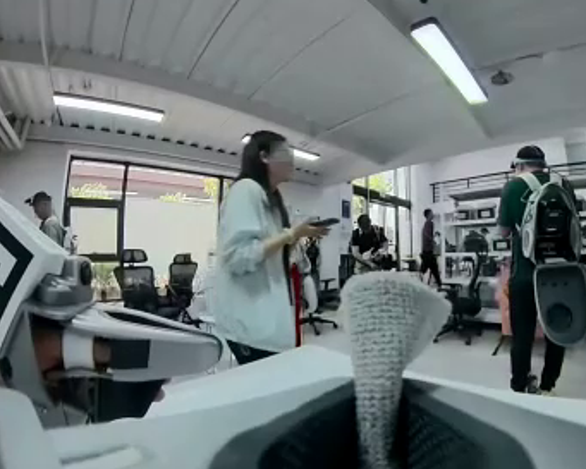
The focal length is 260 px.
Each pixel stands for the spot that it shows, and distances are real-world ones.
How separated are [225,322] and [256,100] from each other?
2852mm

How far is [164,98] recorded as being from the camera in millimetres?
3026

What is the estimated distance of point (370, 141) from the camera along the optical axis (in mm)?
3974

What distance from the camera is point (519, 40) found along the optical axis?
1385 mm

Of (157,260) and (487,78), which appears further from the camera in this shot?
(157,260)

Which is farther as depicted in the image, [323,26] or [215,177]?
[215,177]

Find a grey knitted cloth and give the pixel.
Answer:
(384,377)

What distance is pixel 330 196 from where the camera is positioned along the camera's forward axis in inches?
237.76

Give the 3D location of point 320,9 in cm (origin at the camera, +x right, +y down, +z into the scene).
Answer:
(8.6, -174.3, 168.5)

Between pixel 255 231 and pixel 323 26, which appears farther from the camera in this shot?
pixel 323 26

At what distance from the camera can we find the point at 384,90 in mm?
2590

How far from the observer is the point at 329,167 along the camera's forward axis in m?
5.488

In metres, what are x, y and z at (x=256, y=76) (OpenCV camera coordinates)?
(-0.457, -1.653, 2.619)

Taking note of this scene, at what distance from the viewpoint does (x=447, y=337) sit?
8.344 ft

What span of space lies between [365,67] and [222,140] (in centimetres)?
270.2

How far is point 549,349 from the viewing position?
0.972 metres

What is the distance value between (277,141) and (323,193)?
16.013ft

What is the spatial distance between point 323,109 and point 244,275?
2.845 meters
